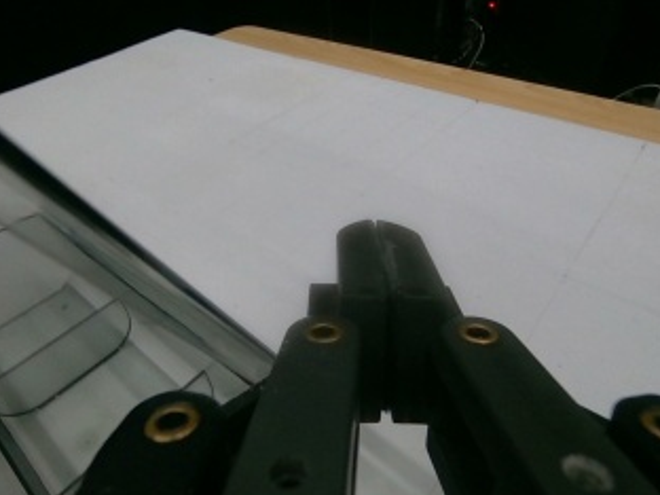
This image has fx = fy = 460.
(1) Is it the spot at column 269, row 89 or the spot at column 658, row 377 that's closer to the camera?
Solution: the spot at column 658, row 377
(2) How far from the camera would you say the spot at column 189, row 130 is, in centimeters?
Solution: approx. 35.7 cm
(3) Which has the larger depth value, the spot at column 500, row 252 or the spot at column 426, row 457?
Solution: the spot at column 500, row 252
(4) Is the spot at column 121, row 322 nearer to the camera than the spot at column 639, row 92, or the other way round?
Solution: the spot at column 121, row 322
